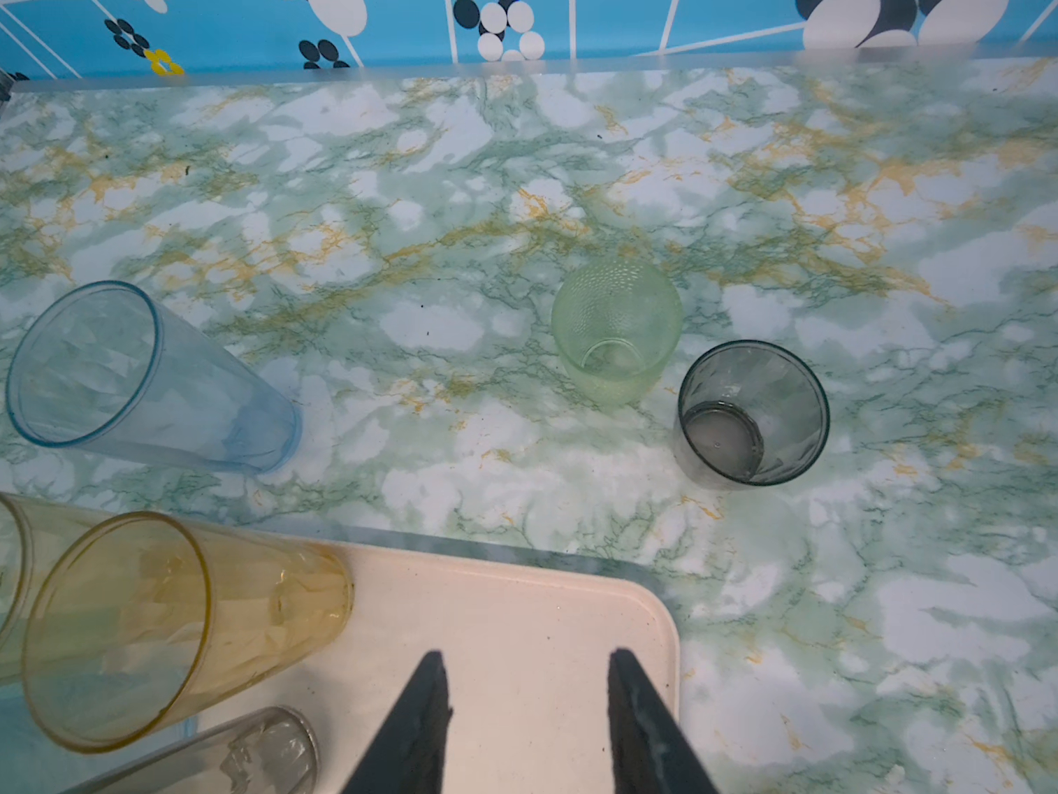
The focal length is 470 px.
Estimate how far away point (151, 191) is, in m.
0.467
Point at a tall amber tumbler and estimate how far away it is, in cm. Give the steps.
Pixel: (243, 583)
Edge pixels: (126, 515), (218, 700)
Apparent size = sqrt((218 - 126)**2 + (700 - 515)**2) = 207 px
Actual size ~ 8.3 cm
Depth = focal length * actual size / apparent size = 470 * 8.3 / 207 = 18.8 cm
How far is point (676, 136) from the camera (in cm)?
40.0
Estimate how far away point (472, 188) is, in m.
0.413
